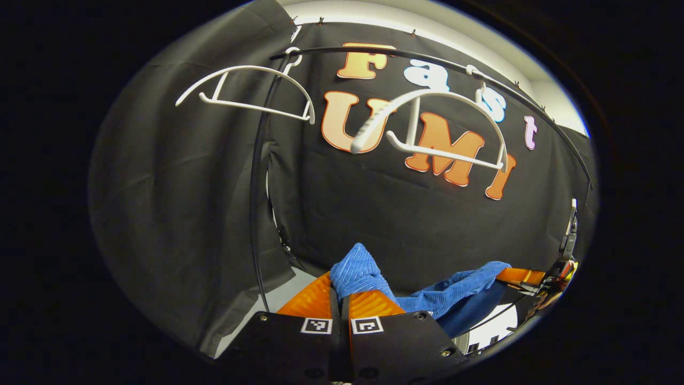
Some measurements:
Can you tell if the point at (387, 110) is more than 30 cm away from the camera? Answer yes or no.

no

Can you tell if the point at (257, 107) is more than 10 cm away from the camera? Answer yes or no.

yes

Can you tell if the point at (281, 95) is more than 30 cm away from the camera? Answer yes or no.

yes

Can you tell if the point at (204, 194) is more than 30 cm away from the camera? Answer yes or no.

yes

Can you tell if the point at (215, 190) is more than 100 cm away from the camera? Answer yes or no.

no

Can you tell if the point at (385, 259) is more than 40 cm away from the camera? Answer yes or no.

yes

